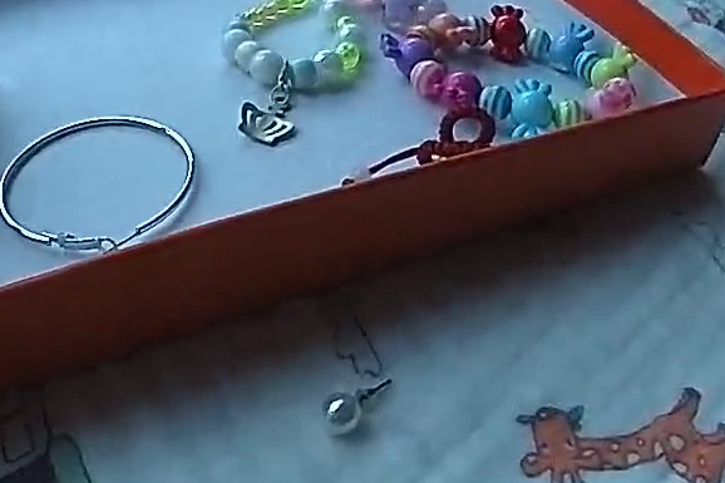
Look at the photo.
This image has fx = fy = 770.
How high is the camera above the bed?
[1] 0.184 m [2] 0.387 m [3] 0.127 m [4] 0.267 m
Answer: [3] 0.127 m
